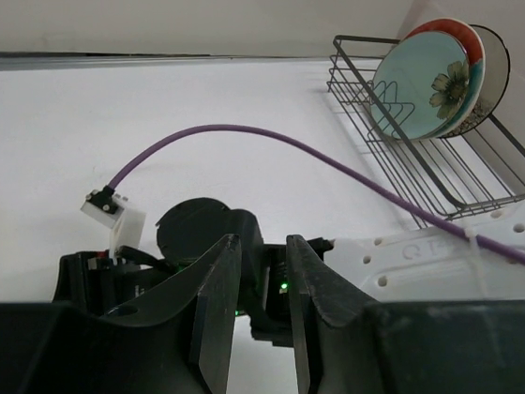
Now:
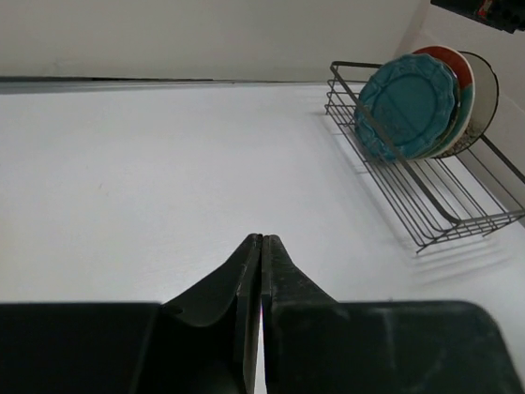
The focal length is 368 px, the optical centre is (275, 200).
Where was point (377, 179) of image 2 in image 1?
[380, 160]
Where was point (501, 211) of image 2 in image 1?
[507, 195]
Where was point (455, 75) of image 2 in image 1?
[465, 50]
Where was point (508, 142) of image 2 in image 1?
[517, 121]
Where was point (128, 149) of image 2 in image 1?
[122, 129]
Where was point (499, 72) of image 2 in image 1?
[509, 47]
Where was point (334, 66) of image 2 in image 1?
[337, 40]
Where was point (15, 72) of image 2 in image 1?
[1, 47]
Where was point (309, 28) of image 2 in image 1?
[312, 0]
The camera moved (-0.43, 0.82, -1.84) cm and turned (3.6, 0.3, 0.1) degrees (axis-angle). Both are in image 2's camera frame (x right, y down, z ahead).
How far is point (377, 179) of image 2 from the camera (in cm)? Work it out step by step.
In image 1: (380, 160)
Lens distortion: small
With the camera's turn undone = (380, 160) rotated by (-3.6, -0.3, -0.1) degrees = (377, 183)
Disparity in y = 183 - 179 = 4 px, too small to triangulate
Depth ~ 70.5 cm
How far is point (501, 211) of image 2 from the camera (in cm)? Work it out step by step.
In image 1: (507, 195)
Lens distortion: small
With the camera's turn undone = (507, 195) rotated by (-3.6, -0.3, -0.1) degrees = (505, 218)
Disparity in y = 218 - 211 = 7 px, too small to triangulate
Depth ~ 76.8 cm
